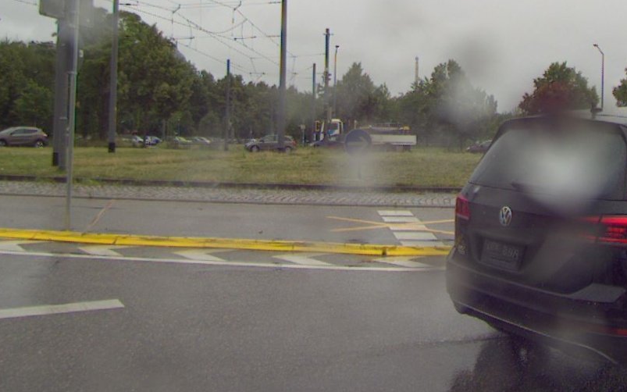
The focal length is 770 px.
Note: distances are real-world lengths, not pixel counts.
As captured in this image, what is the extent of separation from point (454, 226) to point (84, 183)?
1044 cm

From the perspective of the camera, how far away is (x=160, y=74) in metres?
72.6

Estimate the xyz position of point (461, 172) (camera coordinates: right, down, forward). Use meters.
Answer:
(0.81, -0.12, 4.16)

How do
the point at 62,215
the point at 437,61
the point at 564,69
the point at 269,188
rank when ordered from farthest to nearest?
the point at 437,61 > the point at 564,69 > the point at 269,188 > the point at 62,215

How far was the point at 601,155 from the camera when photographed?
3765mm

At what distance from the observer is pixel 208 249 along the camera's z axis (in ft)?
27.1

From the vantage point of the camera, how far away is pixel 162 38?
73.3m

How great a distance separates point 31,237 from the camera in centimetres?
880

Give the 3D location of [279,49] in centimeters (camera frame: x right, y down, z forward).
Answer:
(-164, -685, 3721)

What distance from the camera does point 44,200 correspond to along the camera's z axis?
11957 mm

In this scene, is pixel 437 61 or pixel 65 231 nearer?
pixel 65 231

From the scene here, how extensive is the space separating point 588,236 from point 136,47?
7400 cm

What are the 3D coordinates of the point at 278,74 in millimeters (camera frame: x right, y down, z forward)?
(-1650, -5688, 37260)

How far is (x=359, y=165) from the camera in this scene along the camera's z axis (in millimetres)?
18238

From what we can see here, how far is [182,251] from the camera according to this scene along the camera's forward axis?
8.26 m

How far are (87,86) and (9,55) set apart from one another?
8.01m

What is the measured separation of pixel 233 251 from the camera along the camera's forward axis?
8.33 m

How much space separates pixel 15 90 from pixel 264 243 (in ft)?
237

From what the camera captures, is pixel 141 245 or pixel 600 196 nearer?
pixel 600 196

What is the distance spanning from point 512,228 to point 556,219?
0.76 feet

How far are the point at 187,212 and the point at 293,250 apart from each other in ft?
10.4

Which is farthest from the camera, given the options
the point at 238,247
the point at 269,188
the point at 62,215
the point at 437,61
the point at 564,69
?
the point at 437,61
